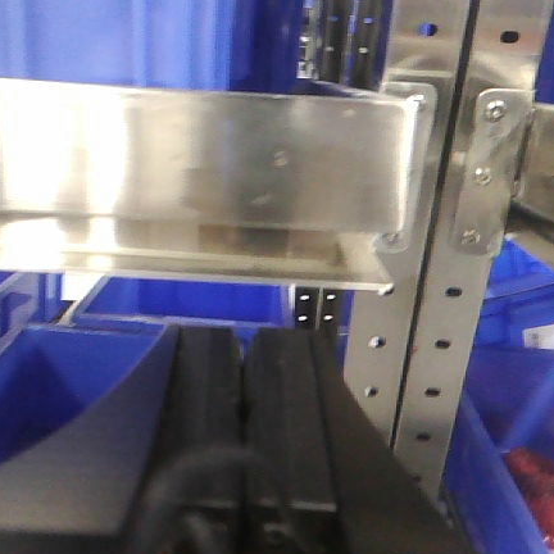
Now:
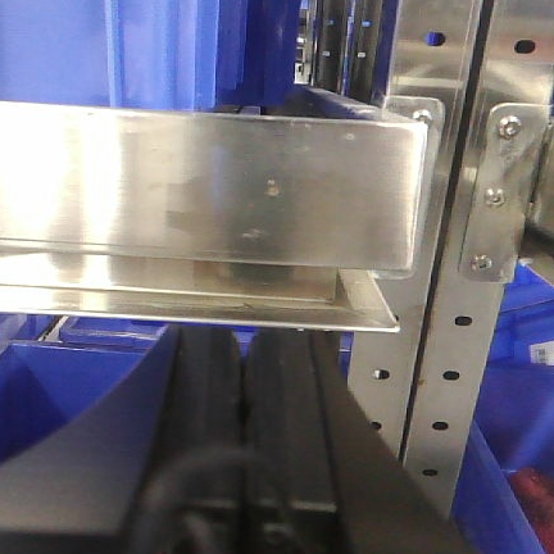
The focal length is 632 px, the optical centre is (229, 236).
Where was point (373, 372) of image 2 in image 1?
[370, 340]
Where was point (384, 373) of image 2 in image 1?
[379, 342]
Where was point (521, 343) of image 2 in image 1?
[514, 327]
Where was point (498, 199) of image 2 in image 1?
[485, 177]
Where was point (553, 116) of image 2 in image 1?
[536, 101]
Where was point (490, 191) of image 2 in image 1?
[478, 171]
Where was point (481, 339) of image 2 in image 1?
[470, 309]
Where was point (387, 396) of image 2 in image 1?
[383, 364]
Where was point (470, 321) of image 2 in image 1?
[460, 292]
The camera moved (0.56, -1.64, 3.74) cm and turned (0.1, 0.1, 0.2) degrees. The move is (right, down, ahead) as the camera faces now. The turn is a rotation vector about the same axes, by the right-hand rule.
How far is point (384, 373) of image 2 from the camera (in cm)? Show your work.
In image 1: (379, 342)
Lens distortion: small
Without the rotation = (379, 342) rotated by (-0.1, -0.1, -0.2) degrees = (378, 343)
Disparity in y = 343 - 373 = -30 px
Pixels from centre = 343 - 236 = 107 px
Depth = (focal length * move down - pixels from centre * move ahead) / disparity = (632 * (-1.64) - 107 * 3.74) / (-30) = (-1036.48 - 400.18) / (-30) = -1436.66 / (-30) = 47.9 cm
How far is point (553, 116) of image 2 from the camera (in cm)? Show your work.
In image 1: (536, 101)
Lens distortion: small
Without the rotation = (536, 101) rotated by (-0.1, -0.1, -0.2) degrees = (534, 101)
Disparity in x = 534 - 553 = -19 px
Pixels from centre = 534 - 229 = 305 px
Depth = (focal length * move right - pixels from centre * move ahead) / disparity = (632 * 0.56 - 305 * 3.74) / (-19) = (353.92 - 1140.7) / (-19) = -786.78 / (-19) = 41.4 cm
